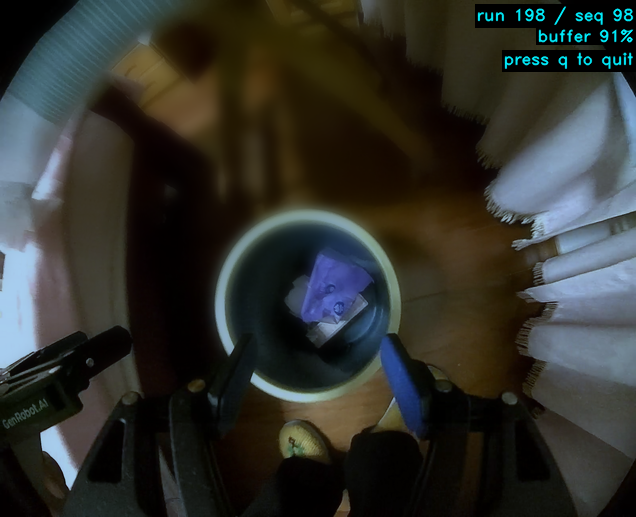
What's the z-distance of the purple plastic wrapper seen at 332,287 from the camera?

393 millimetres

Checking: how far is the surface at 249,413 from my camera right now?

540 millimetres

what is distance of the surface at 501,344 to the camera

413 millimetres

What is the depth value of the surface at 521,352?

385 millimetres

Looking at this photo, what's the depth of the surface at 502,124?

283 millimetres

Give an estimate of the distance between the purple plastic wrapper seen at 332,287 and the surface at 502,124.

440 millimetres

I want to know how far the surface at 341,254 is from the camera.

377 millimetres

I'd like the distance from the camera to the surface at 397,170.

511 millimetres

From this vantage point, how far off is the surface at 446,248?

467 millimetres

